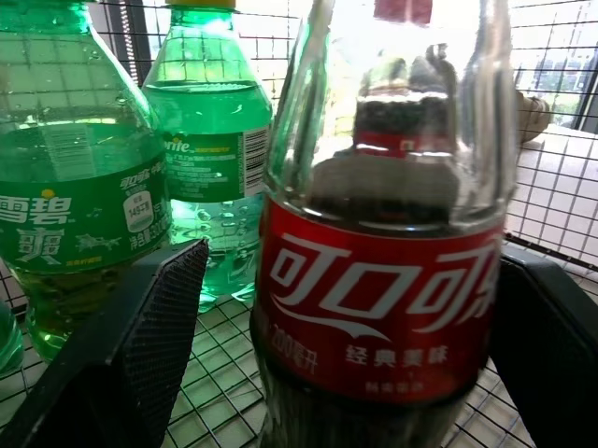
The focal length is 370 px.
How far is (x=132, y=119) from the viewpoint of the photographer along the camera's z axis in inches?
4.80

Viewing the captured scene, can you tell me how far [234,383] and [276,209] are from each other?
0.387ft

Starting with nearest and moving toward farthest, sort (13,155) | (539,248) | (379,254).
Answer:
(379,254) → (13,155) → (539,248)

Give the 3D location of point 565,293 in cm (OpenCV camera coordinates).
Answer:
(4.7, 1.2, 6.4)

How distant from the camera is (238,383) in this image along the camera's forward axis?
0.16 meters

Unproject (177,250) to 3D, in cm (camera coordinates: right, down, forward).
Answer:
(-2.8, 0.6, 8.4)

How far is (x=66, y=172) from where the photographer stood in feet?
0.35

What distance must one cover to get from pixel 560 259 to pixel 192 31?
11.18 inches

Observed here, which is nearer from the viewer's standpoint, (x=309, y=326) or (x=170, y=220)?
(x=309, y=326)

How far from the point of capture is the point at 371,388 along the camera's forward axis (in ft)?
0.20

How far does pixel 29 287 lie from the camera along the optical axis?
12.3cm

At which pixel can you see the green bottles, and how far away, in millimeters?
(83, 177), 109 millimeters

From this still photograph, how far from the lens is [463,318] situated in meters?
0.06

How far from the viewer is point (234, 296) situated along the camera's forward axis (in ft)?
0.64

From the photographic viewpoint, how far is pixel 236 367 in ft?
0.54

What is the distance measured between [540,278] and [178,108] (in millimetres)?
134

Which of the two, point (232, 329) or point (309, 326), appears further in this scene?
point (232, 329)

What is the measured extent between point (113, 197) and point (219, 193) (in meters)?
0.05
